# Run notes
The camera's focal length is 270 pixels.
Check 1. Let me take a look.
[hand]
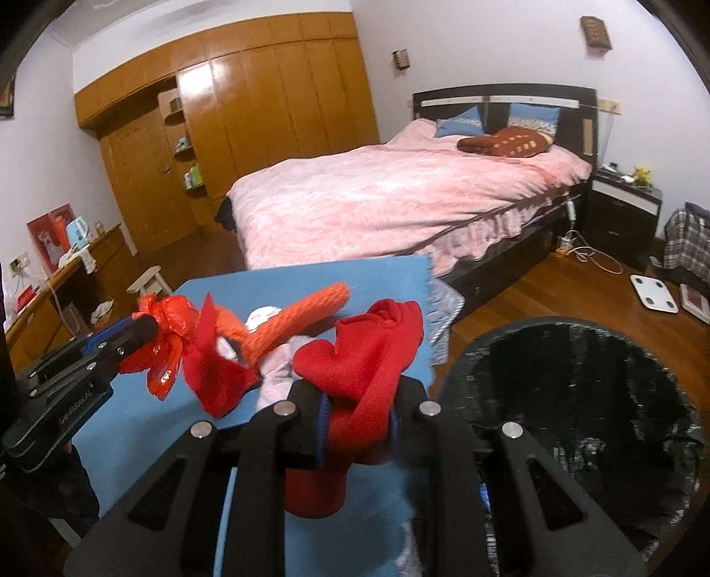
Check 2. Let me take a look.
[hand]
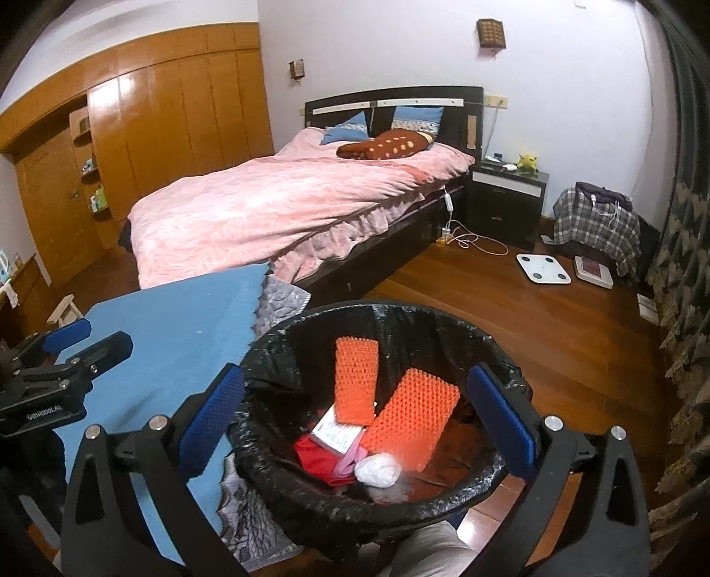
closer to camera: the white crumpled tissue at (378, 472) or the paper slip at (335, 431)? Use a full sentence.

In this photo, of the white crumpled tissue at (378, 472) and the paper slip at (335, 431), the one closer to the camera is the white crumpled tissue.

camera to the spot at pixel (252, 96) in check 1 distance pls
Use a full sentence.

In camera coordinates, the spot at pixel (252, 96) in check 1 has a depth of 2.27 m.

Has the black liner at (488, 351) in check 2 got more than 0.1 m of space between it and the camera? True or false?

true

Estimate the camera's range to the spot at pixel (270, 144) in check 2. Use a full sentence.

Measured from the camera, the spot at pixel (270, 144) in check 2 is 3.17 m away.

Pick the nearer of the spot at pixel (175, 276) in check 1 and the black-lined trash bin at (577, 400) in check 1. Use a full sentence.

Of the spot at pixel (175, 276) in check 1 and the black-lined trash bin at (577, 400) in check 1, the one in front from the camera's view is the black-lined trash bin at (577, 400) in check 1.

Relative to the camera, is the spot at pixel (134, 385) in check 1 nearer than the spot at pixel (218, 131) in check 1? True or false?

true

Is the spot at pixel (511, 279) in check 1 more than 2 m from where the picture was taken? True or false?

false

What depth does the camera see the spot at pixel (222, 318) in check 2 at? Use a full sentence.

Seen from the camera, the spot at pixel (222, 318) in check 2 lies at a depth of 0.42 m.

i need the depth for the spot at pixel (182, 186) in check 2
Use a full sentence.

The distance from the camera to the spot at pixel (182, 186) in check 2 is 1.47 m.

